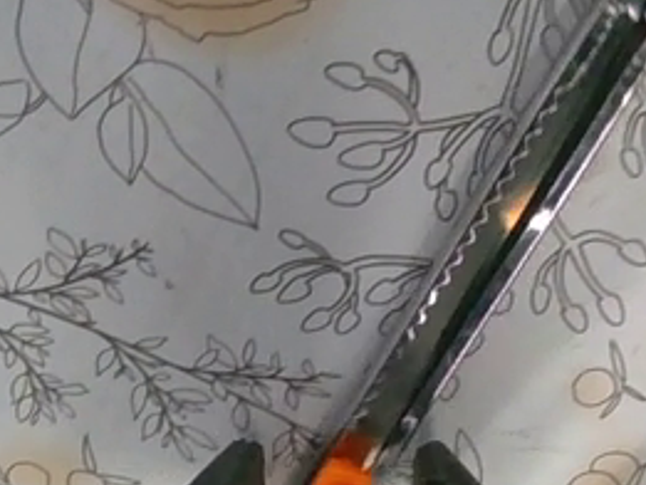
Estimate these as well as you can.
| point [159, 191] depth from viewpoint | 5.1in |
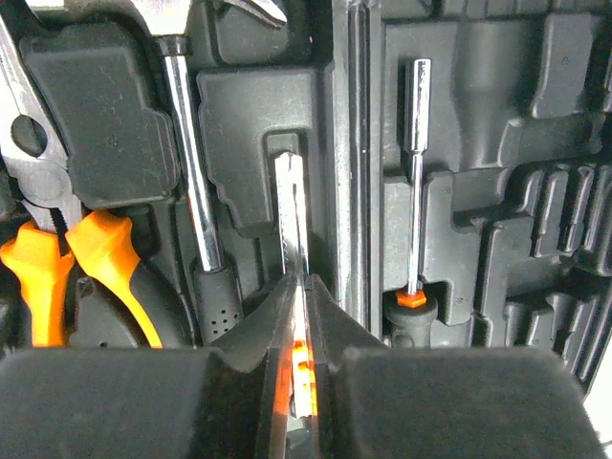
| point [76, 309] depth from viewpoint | 5.5in |
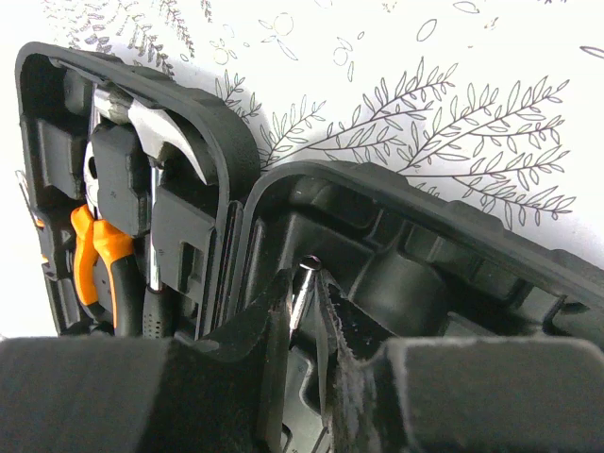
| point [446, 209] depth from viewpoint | 4.0in |
